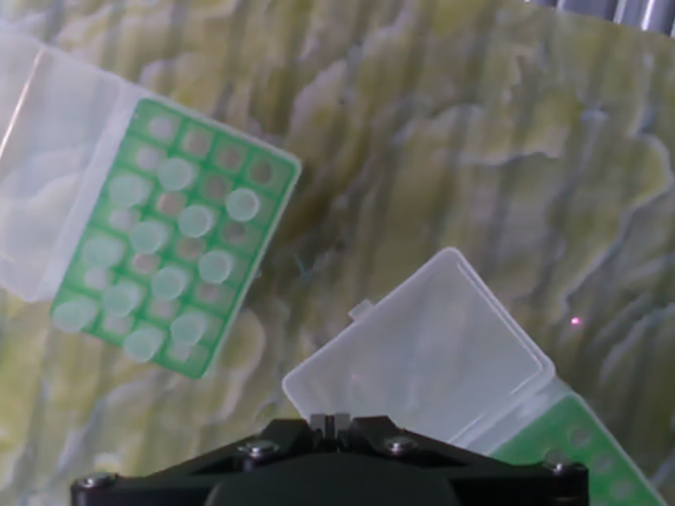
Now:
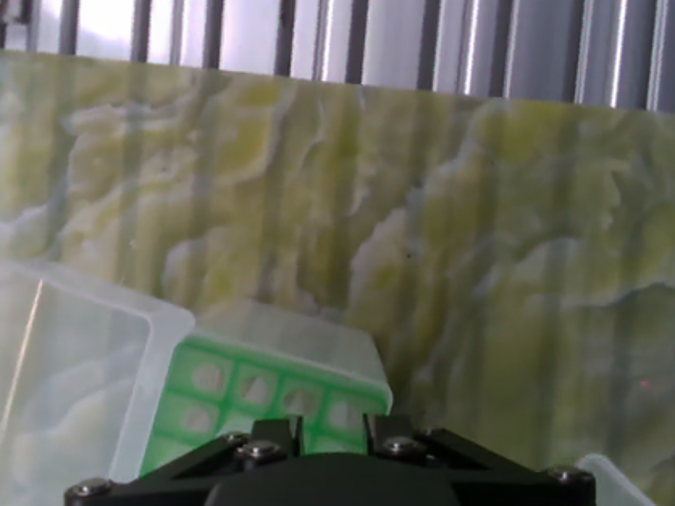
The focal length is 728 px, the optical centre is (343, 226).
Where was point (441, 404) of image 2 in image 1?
[352, 228]
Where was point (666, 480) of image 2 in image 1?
[521, 314]
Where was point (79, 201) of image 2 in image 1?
[74, 13]
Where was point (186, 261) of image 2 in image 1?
[158, 77]
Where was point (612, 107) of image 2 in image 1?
[526, 0]
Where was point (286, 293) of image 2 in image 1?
[238, 117]
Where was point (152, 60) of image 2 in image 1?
out of view
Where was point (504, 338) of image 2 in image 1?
[410, 181]
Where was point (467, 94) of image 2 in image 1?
out of view
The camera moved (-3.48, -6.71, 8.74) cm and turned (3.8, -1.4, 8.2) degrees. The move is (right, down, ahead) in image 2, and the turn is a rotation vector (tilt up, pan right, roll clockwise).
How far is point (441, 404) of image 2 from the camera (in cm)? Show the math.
Same point in image 1: (352, 228)
Lens distortion: small
Corrected for the turn = (352, 228) rotated by (-3.8, 1.4, -8.2) degrees = (373, 274)
Parallax in y = 274 - 404 = -130 px
Pixels from centre = 274 - 226 = 48 px
Depth = (focal length × move down - pixels from centre × move ahead) / parallax = (728 × (-6.71) - 48 × 8.74) / (-130) = (-4884.88 - 419.52) / (-130) = -5304.4 / (-130) = 40.8 cm
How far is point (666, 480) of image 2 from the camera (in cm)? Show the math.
Same point in image 1: (521, 314)
Lens distortion: small
Corrected for the turn = (521, 314) rotated by (-3.8, 1.4, -8.2) degrees = (556, 336)
Parallax in y = 336 - 480 = -144 px
Pixels from centre = 336 - 226 = 110 px
Depth = (focal length × move down - pixels from centre × move ahead) / parallax = (728 × (-6.71) - 110 × 8.74) / (-144) = (-4884.88 - 961.4) / (-144) = -5846.28 / (-144) = 40.6 cm
